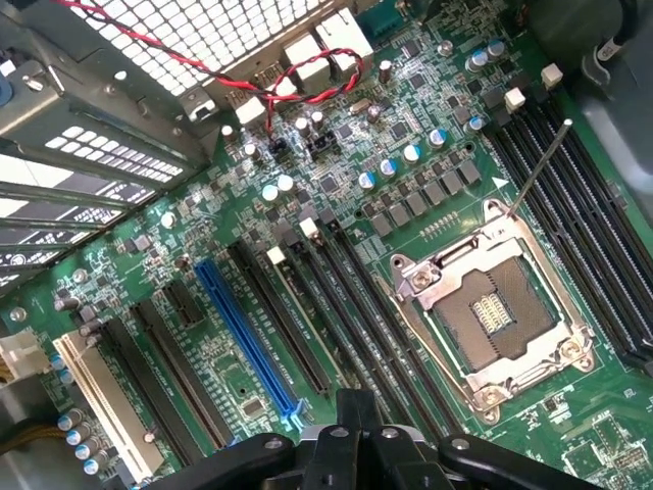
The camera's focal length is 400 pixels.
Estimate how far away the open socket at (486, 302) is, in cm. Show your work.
Actual size ≈ 8.3 cm
Opposite edges: (453, 244), (533, 384)
Size in the image = sqrt((533 - 453)^2 + (384 - 244)^2) = 161 px
Distance = focal length * actual size / size in the image = 400 * 8.3 / 161 = 20.6 cm
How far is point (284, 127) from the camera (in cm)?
21.2
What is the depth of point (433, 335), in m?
0.210
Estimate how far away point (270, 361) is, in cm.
21.2
